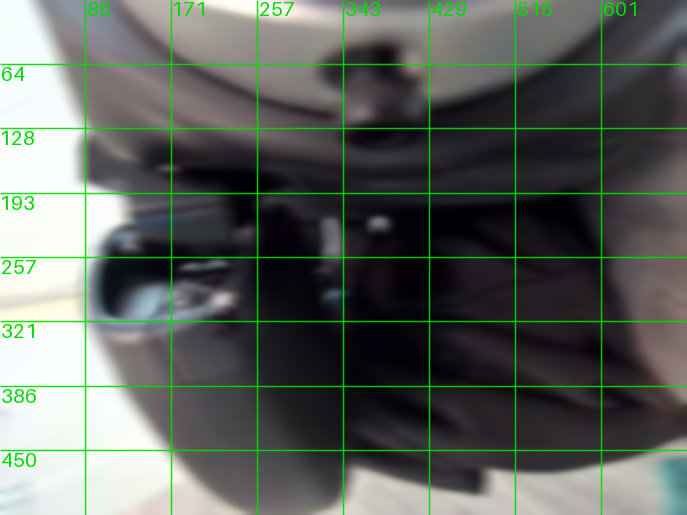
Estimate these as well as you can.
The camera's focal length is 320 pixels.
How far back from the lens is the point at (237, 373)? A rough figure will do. About 60 millimetres.
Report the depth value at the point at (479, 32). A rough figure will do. About 41 millimetres.
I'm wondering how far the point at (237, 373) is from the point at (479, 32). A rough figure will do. About 65 millimetres.
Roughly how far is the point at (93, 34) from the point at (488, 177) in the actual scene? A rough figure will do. About 69 millimetres.
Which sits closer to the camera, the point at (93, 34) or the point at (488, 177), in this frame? The point at (93, 34).
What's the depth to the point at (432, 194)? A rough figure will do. About 71 millimetres.
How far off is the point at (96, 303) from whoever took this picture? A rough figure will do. About 60 millimetres.
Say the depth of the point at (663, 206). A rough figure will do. About 79 millimetres.
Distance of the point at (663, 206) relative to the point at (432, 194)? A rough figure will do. About 60 millimetres.
